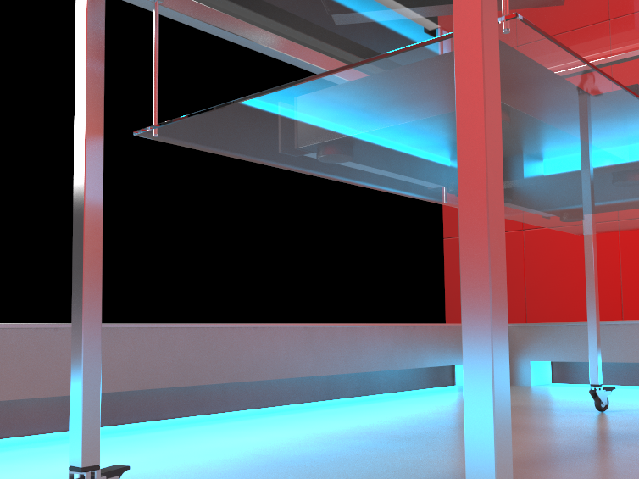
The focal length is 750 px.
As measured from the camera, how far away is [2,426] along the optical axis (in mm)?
1690

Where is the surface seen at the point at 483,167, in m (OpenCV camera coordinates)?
(0.12, -0.05, 0.53)

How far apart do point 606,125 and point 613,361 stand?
2.06 meters

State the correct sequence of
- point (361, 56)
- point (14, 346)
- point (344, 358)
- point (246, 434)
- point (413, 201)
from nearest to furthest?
point (361, 56), point (14, 346), point (246, 434), point (344, 358), point (413, 201)

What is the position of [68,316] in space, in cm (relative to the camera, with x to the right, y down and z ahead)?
(-82, 25, 249)

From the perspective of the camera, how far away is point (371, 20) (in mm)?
1132

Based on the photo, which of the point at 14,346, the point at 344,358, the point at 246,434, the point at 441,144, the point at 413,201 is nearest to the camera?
the point at 441,144

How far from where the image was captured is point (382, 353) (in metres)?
2.42

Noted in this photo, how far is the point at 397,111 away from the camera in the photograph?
867 millimetres

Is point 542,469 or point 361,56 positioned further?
point 361,56

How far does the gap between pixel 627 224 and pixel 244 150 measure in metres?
1.13

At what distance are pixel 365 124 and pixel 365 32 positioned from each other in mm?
314

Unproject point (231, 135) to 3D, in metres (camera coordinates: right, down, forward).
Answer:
(-0.11, -0.13, 0.96)

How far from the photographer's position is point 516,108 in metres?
0.86

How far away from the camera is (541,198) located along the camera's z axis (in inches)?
56.6

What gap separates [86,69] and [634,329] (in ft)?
7.79

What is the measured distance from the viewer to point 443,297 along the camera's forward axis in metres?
4.20

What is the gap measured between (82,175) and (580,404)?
1.77 metres

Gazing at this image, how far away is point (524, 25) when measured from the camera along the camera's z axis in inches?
24.7

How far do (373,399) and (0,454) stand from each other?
1.32 m

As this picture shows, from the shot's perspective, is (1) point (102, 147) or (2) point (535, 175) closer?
(1) point (102, 147)

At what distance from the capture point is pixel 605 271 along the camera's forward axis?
3611 millimetres

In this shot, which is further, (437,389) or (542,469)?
(437,389)
